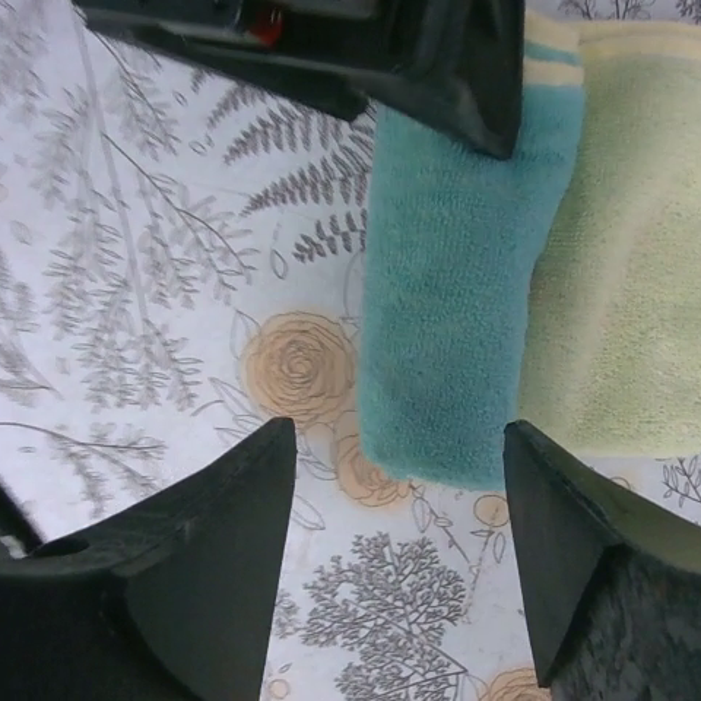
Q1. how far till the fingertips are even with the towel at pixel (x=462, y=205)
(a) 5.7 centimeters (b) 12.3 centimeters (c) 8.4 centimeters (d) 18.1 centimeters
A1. (a)

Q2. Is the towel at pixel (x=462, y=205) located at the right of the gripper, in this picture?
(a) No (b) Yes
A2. (b)

